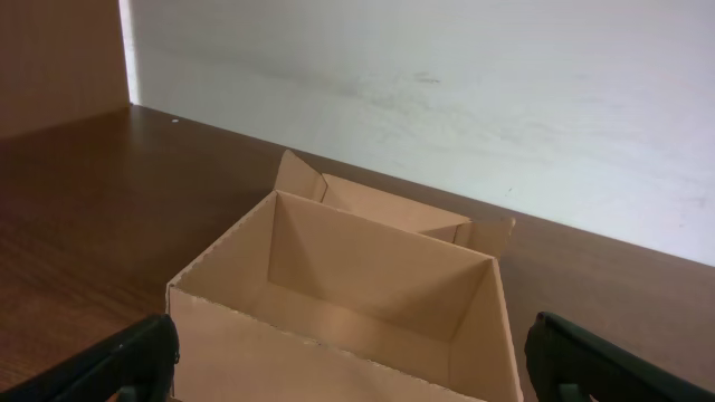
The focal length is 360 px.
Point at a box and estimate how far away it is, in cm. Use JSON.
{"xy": [333, 307], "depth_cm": 33.7}
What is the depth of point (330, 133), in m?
0.635
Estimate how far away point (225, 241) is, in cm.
23.9
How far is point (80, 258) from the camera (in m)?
0.326
